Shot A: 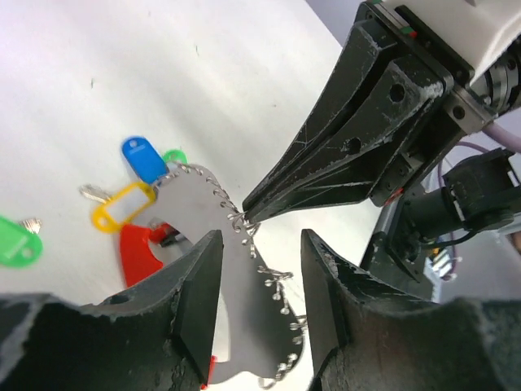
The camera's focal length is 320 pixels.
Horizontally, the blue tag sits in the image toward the left.
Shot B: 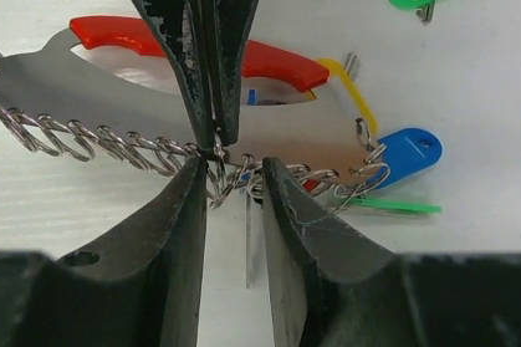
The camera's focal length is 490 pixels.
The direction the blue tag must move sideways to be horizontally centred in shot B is left.
